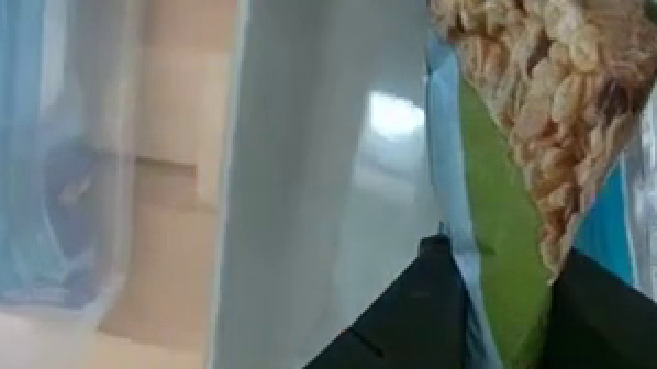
Prompt: How far is the spot at pixel (x=99, y=304) from where the picture was taken, in millimetres? Just the number.
Response: 212

Prompt: what is distance of the spot at pixel (x=60, y=84) to the camera
[millimetres] Just the number.
Response: 167

Prompt: What distance is the spot at pixel (x=249, y=326) from the camera at, in millimetres? Just the number.
Response: 207

Prompt: What depth would a depth sensor at the camera report for the spot at pixel (x=86, y=135), in millimetres? Just the number.
Response: 181

Prompt: What's the depth of the spot at pixel (x=557, y=34) in this frame, in millimetres? Just the number.
Response: 74

Prompt: Using depth, how far is the spot at pixel (x=86, y=135) from the spot at pixel (x=99, y=304), in millimetres? Just the number.
Response: 54

